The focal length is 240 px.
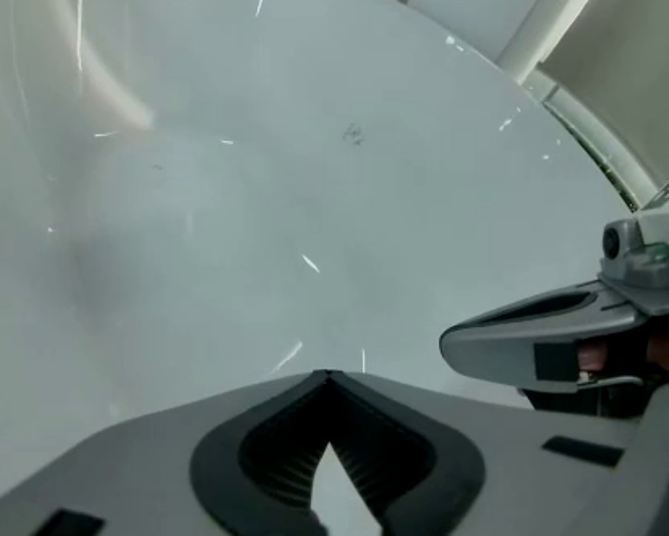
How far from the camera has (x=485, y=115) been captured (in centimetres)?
24.5

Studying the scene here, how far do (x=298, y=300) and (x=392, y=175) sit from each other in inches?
9.73

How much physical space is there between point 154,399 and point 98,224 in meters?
0.309

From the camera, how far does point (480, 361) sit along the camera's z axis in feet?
0.391

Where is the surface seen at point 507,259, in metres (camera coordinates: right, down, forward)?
(0.221, -0.008, 0.277)

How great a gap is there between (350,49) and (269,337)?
49.6cm

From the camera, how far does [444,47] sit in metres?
0.244

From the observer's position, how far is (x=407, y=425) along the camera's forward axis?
0.063 m

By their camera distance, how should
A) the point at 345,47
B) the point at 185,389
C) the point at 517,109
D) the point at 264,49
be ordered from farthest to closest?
the point at 264,49, the point at 345,47, the point at 185,389, the point at 517,109

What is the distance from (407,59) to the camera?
0.922ft

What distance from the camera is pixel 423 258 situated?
35.0cm

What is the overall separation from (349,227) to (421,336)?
0.212 m

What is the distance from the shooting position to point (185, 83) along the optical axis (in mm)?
455

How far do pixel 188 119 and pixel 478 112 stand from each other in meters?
0.638

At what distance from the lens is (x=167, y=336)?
0.294 metres

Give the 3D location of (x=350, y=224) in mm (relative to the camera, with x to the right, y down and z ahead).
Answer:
(28, -75, 413)

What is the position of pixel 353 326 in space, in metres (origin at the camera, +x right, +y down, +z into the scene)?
(0.031, 0.094, 0.388)

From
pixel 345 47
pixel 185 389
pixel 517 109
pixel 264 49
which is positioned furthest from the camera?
pixel 264 49

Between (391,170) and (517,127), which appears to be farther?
(391,170)

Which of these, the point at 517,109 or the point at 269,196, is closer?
the point at 517,109

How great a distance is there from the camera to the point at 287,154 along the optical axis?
475mm

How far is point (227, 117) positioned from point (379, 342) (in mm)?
613

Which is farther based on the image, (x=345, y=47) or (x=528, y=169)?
(x=345, y=47)
